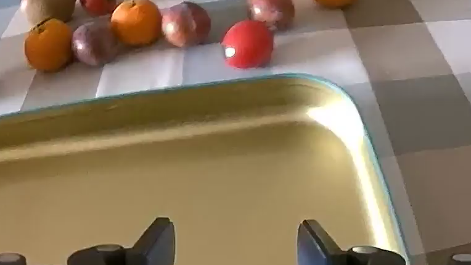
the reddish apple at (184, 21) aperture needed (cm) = 3.6
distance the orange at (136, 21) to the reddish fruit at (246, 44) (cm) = 9.3
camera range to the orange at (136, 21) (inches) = 13.5
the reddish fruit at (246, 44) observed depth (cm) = 30.9
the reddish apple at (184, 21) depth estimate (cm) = 32.9
